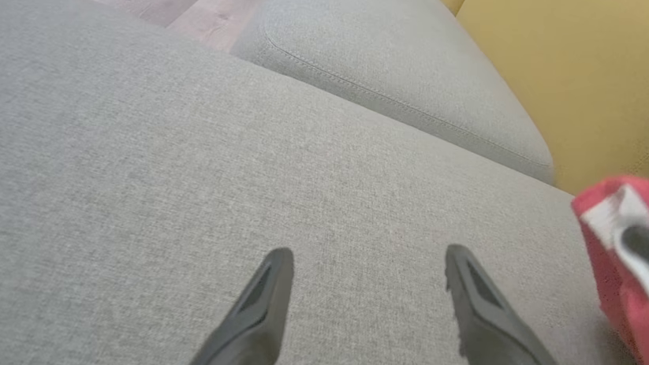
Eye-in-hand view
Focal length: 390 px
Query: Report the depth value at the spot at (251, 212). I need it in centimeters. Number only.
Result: 20.8
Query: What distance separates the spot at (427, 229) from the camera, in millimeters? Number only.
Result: 251
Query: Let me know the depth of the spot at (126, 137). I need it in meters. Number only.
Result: 0.221
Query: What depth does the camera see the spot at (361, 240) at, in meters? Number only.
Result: 0.219
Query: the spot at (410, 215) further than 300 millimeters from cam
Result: nope
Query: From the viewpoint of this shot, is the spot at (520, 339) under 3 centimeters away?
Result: nope
